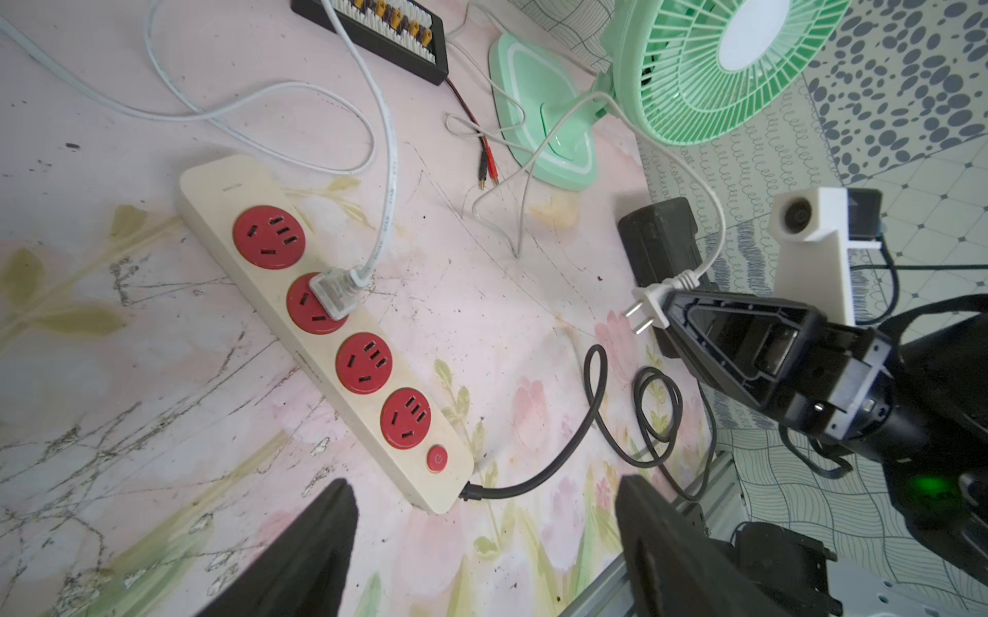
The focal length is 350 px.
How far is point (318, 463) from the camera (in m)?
0.22
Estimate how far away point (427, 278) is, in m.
0.31
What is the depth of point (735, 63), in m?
0.32
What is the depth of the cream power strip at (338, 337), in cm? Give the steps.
Physical size ≈ 25.0 cm
Opposite edges: (202, 164), (460, 491)
Apparent size = √((460 - 202)² + (491 - 164)²) = 417 px
Distance from the camera = focal length × physical size / apparent size = 350 × 25.0 / 417 = 21.0 cm
